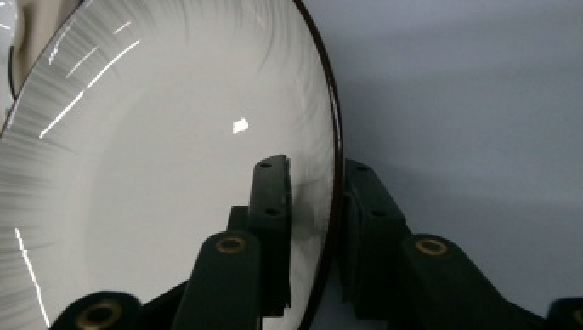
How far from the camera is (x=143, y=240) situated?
15.8cm

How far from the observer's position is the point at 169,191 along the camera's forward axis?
0.515ft

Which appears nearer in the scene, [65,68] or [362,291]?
[362,291]

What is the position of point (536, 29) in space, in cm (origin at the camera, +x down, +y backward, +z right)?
(-3.6, -10.3, 6.6)

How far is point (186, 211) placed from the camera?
0.149 meters

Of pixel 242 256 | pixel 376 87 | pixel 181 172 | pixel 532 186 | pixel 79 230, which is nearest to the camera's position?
pixel 242 256

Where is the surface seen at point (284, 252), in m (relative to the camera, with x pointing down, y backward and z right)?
(0.018, -0.076, -0.001)

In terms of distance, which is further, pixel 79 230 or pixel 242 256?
pixel 79 230

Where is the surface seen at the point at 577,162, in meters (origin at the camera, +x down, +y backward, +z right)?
(-0.001, -0.091, 0.069)

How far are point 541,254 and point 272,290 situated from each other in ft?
0.216

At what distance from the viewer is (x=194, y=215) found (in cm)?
14.3

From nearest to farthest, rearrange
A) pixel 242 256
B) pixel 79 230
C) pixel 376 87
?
pixel 242 256 < pixel 376 87 < pixel 79 230

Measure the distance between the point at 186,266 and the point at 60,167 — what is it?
0.094m

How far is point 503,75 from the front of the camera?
0.103 meters

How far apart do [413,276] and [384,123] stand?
6.2 cm

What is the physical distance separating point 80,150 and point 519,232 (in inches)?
7.38

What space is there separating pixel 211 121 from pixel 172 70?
3.3cm

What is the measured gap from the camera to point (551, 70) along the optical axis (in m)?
0.098

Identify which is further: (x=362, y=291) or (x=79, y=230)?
(x=79, y=230)

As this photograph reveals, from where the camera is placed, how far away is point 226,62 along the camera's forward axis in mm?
144

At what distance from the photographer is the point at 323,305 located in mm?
113

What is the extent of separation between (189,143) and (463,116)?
105 mm

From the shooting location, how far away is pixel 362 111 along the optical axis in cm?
12.1
